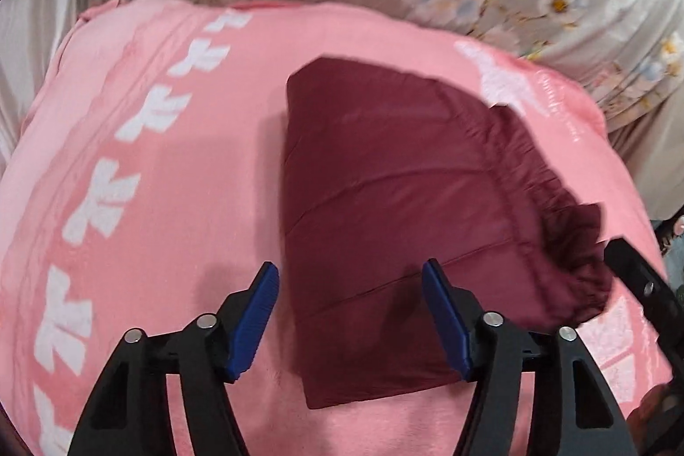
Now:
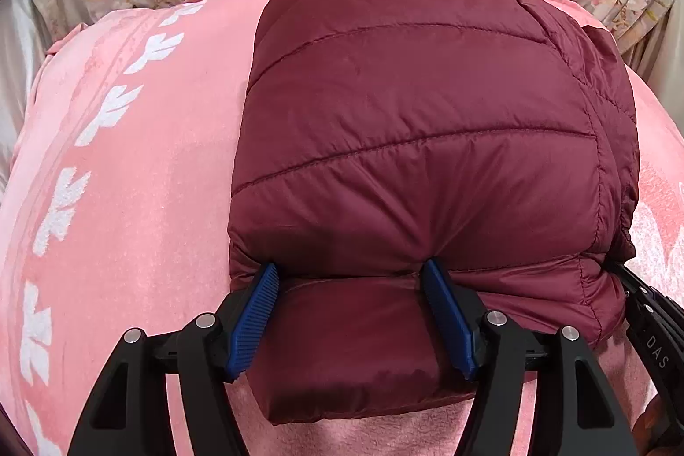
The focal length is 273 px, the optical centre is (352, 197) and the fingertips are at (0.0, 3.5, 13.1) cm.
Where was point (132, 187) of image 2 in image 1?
[182, 197]
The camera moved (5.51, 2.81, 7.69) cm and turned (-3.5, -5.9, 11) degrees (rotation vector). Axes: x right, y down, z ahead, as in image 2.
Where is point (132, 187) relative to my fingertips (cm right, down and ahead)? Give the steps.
Same point in image 1: (182, 197)
Lens distortion: too large to triangulate
Depth by eye ≈ 17.4 cm
Right of the camera ≈ -18.5 cm
Down from the camera ≈ -0.8 cm
From the fingertips = (right, down, depth) - fingertips = (-18.5, -0.8, 17.4) - (0.0, 3.5, 13.1) = (-18.5, -4.3, 4.3) cm
Between the fingers? no
